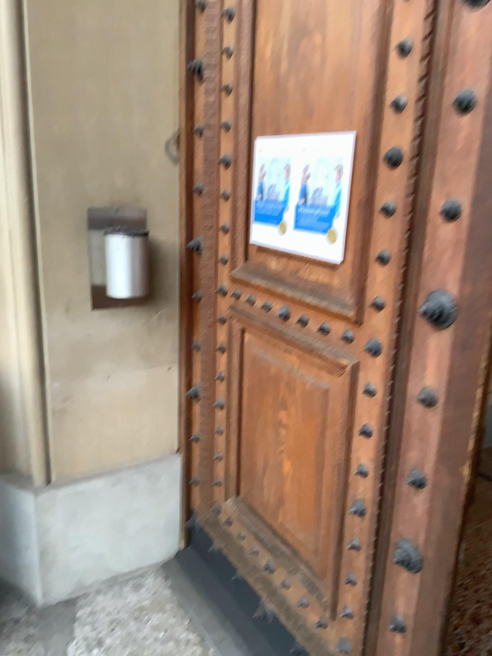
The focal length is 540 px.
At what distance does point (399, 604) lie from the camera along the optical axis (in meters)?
1.24

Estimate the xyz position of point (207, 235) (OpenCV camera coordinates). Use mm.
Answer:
(-127, -289, 1852)

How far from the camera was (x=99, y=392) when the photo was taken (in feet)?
6.57

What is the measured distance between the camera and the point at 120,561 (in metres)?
2.19

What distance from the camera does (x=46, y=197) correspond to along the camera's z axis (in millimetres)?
1737

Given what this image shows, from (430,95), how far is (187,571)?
1.94m

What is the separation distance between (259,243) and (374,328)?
53cm

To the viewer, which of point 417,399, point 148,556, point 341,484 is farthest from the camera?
point 148,556

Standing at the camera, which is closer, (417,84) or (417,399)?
(417,84)

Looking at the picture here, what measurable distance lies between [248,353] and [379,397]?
605 millimetres

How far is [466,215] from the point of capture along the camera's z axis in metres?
0.98

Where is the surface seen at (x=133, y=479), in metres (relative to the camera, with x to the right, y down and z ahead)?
(-0.44, 0.62, 2.13)

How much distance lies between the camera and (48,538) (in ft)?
6.56

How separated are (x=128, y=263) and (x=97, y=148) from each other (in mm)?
396

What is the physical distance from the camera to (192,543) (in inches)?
88.2

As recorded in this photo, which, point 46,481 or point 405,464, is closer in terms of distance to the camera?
point 405,464

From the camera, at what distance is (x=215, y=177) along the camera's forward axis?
178cm

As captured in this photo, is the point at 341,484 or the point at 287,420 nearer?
the point at 341,484

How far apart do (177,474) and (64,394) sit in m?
0.60

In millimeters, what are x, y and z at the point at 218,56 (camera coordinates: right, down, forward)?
(-84, -818, 1685)

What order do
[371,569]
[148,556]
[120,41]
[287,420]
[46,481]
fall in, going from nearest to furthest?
[371,569] < [287,420] < [120,41] < [46,481] < [148,556]

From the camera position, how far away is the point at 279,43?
1.46 meters

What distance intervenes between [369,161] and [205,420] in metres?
1.17
